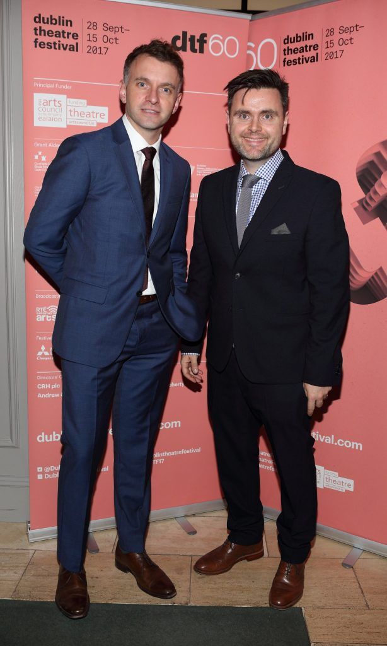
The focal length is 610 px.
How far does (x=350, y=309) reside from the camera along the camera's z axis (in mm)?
2785

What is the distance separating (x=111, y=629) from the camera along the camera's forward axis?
2.27m

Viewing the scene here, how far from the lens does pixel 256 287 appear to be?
2297 millimetres

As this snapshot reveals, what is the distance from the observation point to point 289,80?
278cm

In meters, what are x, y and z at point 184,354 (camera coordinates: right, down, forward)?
(-0.04, 0.14, 2.66)

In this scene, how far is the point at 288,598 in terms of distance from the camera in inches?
95.7

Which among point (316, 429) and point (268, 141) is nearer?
point (268, 141)

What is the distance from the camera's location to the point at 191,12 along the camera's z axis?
2725mm

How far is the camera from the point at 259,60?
284cm

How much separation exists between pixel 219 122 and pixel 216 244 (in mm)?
791

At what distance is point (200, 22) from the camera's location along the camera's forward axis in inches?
108

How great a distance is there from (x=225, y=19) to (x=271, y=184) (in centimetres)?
101

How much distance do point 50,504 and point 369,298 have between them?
1.79 metres

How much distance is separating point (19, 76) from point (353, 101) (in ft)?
4.89

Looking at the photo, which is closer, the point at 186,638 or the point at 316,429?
the point at 186,638

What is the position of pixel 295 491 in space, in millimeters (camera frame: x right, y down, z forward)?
(407, 674, 2420)

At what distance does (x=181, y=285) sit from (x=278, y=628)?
4.58ft

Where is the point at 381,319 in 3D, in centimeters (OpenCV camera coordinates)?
(84, -2, 270)

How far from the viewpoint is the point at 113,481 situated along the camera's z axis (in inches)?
118

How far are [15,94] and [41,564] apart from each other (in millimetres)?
2109
